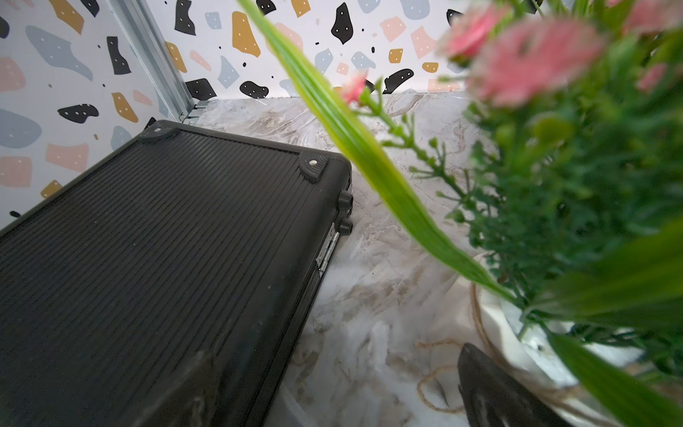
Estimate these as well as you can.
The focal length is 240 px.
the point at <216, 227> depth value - 0.153m
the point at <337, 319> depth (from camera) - 0.172m
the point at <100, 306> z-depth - 0.125m
